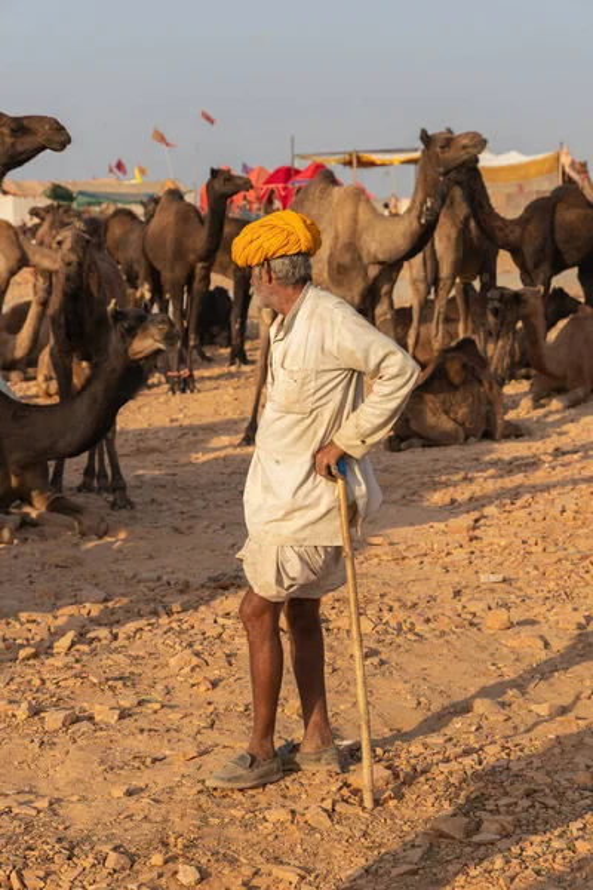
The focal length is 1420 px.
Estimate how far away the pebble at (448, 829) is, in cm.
445.7
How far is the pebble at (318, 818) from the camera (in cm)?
457.8
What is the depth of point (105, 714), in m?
5.64
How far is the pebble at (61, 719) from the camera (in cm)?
553.9
